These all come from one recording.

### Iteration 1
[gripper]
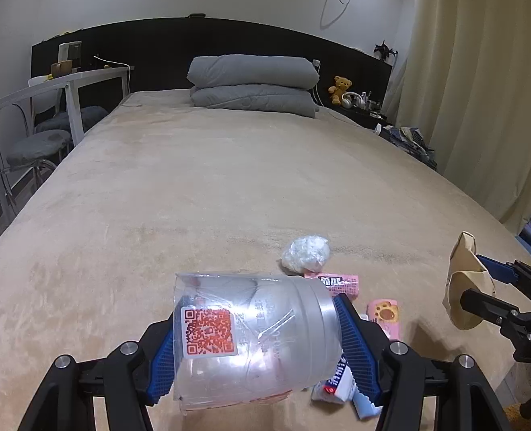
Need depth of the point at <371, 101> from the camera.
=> 193.3 cm
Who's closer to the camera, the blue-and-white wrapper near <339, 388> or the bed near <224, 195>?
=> The blue-and-white wrapper
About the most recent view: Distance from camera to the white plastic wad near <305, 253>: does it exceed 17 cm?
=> Yes

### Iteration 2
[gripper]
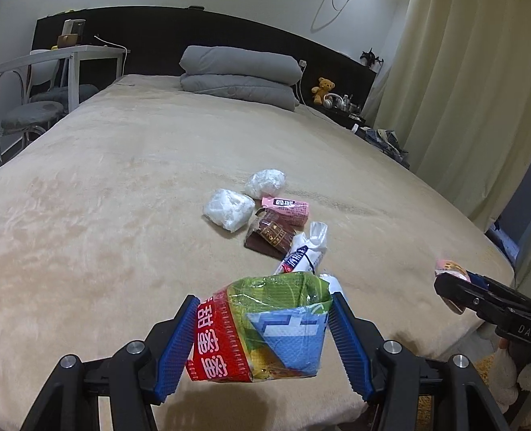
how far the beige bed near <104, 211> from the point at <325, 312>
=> 27.6 cm
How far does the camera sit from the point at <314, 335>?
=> 9.1 cm
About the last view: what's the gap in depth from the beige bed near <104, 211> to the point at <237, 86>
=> 95.0 cm
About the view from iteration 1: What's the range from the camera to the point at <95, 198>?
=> 35.4 cm

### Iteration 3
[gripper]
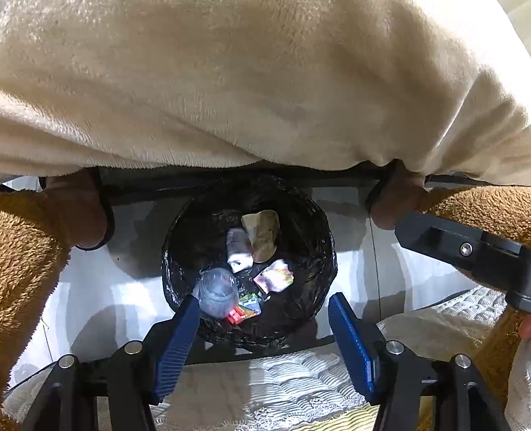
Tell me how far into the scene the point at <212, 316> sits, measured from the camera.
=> 36.8 cm

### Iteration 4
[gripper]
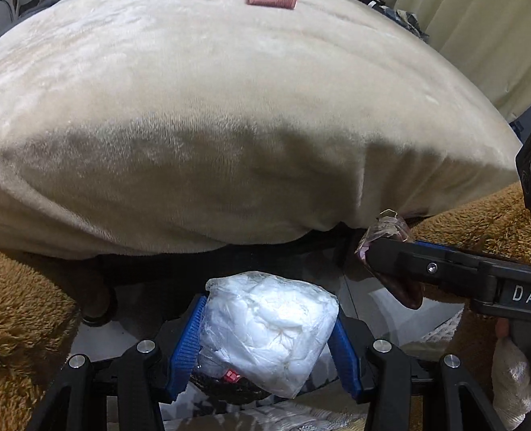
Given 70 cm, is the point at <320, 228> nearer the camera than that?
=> Yes
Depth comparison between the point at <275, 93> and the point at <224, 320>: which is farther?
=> The point at <275, 93>
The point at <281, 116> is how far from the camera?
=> 15.0 cm
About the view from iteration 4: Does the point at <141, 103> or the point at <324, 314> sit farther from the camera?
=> The point at <141, 103>

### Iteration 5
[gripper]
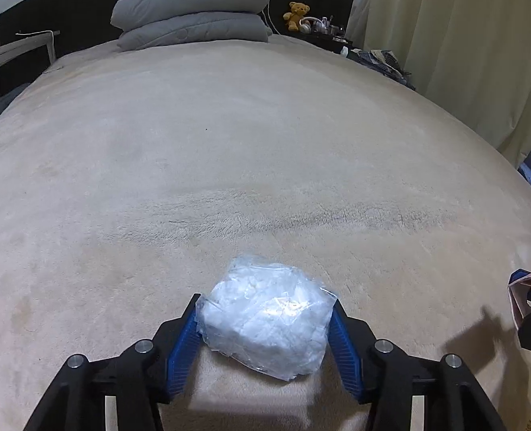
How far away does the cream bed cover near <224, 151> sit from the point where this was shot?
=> 21.5 cm
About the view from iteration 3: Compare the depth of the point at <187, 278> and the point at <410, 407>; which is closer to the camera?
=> The point at <410, 407>
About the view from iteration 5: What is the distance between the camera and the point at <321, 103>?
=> 33.9 cm
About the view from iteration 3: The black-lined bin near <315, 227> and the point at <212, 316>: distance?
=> 21.7 cm
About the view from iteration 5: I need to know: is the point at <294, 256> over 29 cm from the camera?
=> No
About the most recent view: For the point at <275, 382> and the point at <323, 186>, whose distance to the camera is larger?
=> The point at <323, 186>
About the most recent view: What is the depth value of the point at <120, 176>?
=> 17.5 cm
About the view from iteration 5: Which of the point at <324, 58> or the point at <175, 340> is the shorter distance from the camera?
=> The point at <175, 340>
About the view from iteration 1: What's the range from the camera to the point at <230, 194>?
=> 42.9 cm
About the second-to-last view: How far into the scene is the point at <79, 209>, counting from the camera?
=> 13.9 cm
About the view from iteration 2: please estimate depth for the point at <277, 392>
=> 16.2 cm
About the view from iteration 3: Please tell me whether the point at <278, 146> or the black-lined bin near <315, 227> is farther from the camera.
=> The black-lined bin near <315, 227>
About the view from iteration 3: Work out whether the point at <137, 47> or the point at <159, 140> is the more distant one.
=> The point at <159, 140>
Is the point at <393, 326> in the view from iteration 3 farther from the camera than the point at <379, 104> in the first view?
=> No
